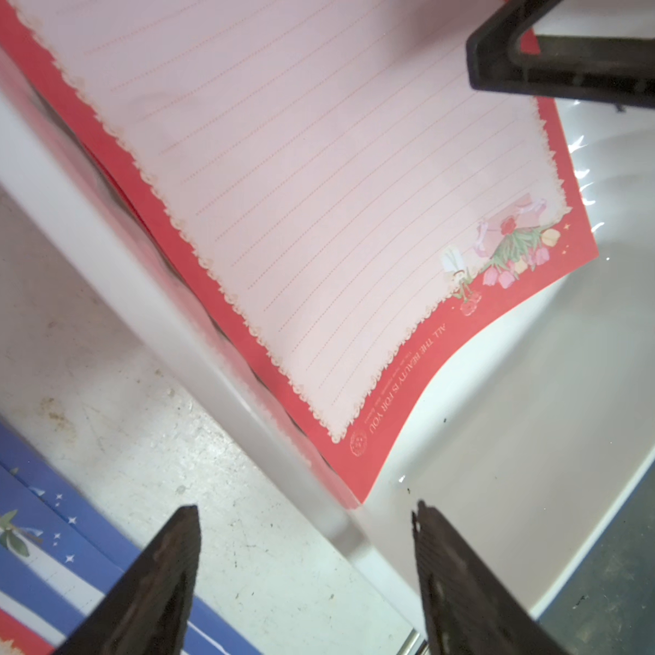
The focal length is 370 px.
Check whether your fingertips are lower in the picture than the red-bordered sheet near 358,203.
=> yes
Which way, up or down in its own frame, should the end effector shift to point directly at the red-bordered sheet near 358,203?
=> up
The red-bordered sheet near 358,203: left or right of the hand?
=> right
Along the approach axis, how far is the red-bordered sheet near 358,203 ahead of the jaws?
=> approx. 97mm
